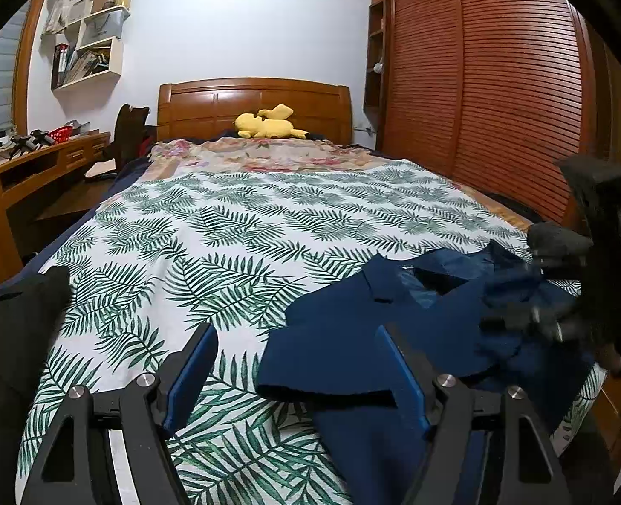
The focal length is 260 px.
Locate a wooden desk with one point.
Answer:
[25, 166]

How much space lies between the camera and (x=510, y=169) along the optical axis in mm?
827

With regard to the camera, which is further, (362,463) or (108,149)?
(108,149)

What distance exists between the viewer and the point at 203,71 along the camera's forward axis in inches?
57.80

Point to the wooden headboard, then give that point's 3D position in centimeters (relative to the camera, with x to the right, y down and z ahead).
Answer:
(256,102), at (-36.7, -106.2, 162.7)

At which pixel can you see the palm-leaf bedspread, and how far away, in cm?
(226, 239), 44.7 cm

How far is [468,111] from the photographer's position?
3.198 ft

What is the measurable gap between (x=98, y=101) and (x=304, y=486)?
7.633 ft

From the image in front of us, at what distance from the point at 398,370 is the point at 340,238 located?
413mm

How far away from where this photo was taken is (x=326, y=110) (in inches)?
72.08

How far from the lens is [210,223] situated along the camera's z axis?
0.489 m

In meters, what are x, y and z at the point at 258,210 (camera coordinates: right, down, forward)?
(-0.118, -0.095, 0.588)

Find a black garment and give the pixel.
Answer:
(4,329)

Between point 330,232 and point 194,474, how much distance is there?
45.8 cm

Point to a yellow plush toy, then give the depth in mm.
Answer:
(269, 124), 1545 mm

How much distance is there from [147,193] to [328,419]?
2.658 feet

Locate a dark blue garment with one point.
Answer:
(345, 350)

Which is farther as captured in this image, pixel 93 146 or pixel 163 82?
pixel 163 82

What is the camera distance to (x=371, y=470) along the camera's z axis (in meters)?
0.118

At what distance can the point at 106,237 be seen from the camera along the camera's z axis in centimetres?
42.3

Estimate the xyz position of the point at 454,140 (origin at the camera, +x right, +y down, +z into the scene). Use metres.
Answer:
(0.736, -0.568, 1.115)

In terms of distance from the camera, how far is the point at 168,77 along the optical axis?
4.575 feet

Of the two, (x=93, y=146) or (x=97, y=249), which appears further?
(x=93, y=146)
